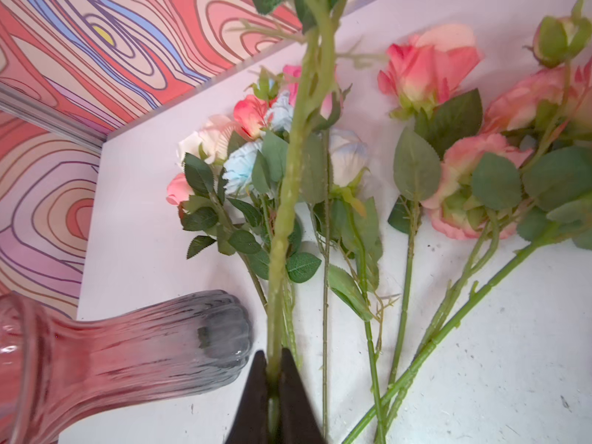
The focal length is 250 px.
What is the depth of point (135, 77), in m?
0.472
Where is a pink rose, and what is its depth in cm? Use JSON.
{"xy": [430, 63], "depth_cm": 21.3}
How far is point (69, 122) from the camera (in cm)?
57.4
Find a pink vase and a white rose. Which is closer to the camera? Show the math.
Pink vase: at (50, 369), depth: about 13.2 cm
White rose: at (346, 147), depth: about 24.0 cm
Compare the depths: 13.2 < 24.0
Closer to the camera: pink vase
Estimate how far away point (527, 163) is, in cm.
17.4
